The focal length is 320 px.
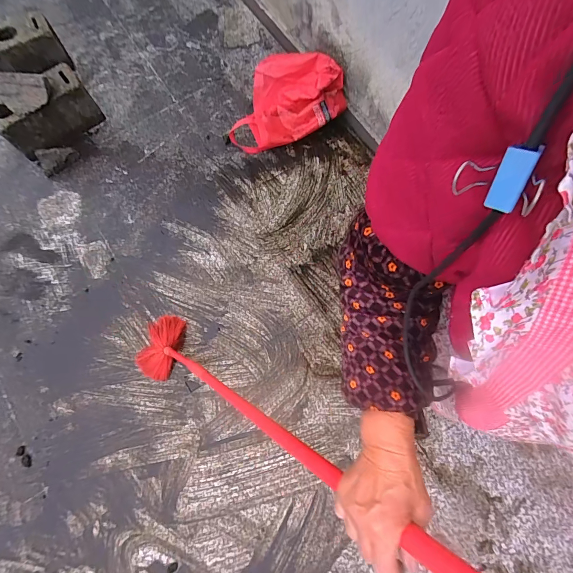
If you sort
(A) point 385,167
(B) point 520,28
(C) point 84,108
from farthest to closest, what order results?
(C) point 84,108
(A) point 385,167
(B) point 520,28

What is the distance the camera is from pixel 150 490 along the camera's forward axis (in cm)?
113.6

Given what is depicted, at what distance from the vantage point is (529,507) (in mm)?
1103

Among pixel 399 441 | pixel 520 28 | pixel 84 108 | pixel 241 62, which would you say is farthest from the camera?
pixel 241 62

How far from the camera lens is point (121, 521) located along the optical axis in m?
1.108

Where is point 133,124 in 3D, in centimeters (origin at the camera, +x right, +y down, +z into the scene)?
(-72.2, -76.5, 154.9)

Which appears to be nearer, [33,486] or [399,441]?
[399,441]

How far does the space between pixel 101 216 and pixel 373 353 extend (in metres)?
1.453

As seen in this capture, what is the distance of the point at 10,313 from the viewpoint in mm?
1305

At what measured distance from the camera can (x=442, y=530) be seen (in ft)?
3.531

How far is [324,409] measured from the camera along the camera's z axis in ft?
3.934

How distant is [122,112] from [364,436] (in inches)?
70.40

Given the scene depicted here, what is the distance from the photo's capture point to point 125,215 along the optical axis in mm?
1420

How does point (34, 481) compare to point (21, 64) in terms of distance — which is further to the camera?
point (21, 64)

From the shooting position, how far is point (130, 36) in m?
1.692

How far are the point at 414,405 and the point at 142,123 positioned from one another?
5.674 ft

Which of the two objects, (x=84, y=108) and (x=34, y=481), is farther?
(x=84, y=108)

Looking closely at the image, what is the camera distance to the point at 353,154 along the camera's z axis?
60.48 inches

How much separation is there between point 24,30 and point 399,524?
207.3 centimetres

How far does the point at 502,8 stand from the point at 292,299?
1205 millimetres

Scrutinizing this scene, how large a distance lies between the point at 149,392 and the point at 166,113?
1.290 m

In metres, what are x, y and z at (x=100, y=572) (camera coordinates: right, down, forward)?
(-0.635, 0.977, 1.073)

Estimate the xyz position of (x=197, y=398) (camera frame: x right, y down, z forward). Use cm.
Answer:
(-33.9, 42.9, 122.2)
